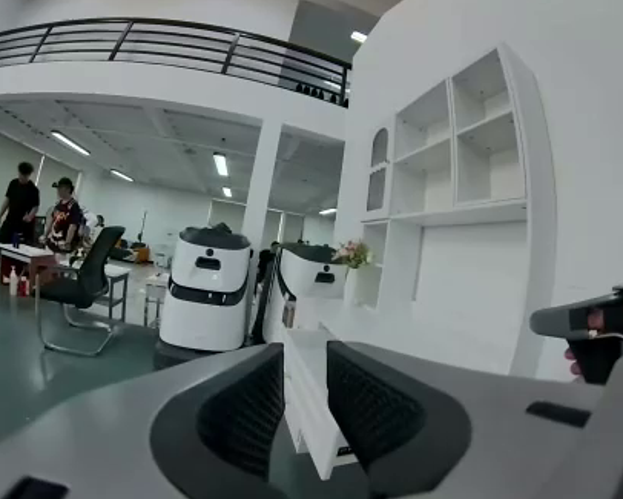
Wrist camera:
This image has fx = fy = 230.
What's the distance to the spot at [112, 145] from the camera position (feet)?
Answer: 11.6 feet.
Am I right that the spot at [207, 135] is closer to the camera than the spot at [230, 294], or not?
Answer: No.
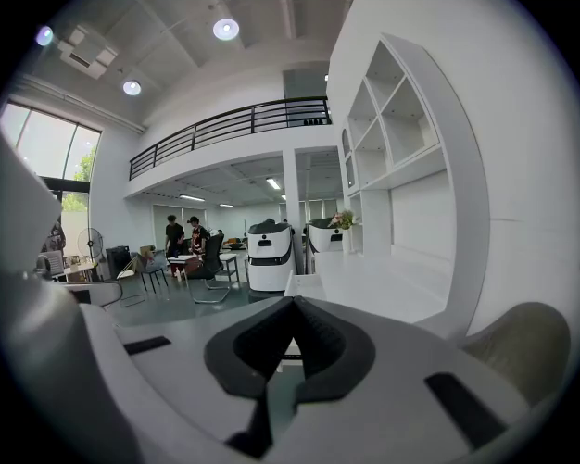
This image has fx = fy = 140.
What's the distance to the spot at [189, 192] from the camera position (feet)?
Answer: 13.5 feet.
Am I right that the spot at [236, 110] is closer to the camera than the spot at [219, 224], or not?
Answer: Yes.
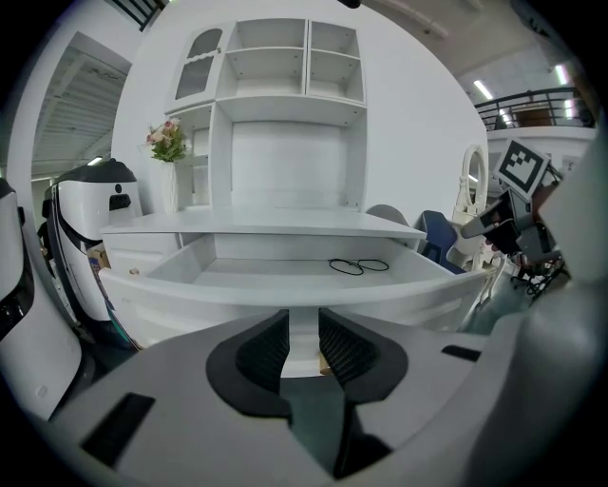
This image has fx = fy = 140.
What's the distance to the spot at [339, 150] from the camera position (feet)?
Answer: 2.5 feet.
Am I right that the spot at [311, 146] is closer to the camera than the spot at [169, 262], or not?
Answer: No.
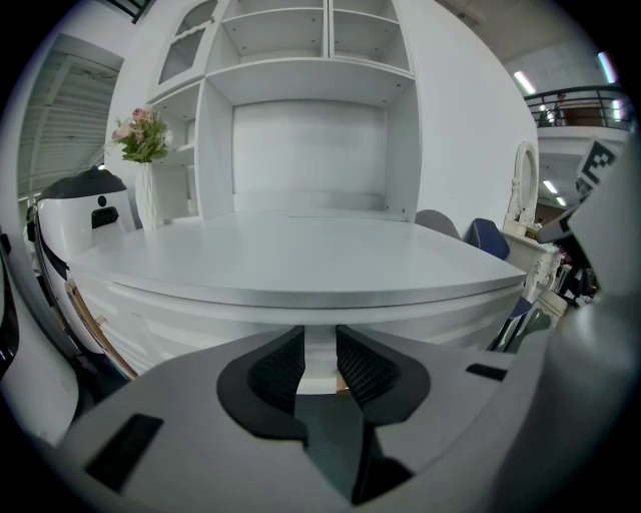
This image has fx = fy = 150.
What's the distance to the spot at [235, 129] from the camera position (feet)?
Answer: 1.7 feet.
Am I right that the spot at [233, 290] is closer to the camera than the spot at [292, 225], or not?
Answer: Yes.
